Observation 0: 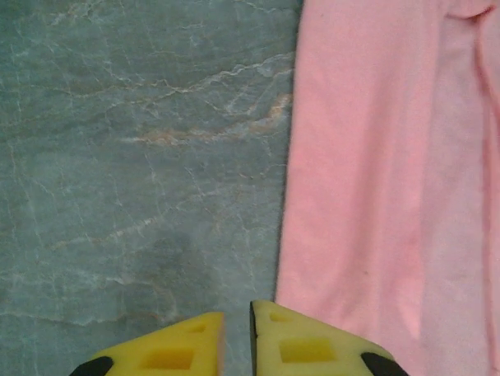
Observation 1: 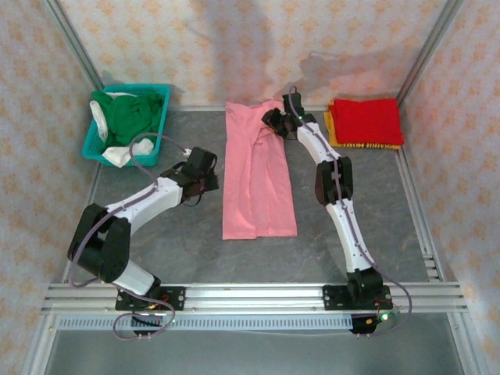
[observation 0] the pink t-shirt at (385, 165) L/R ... right
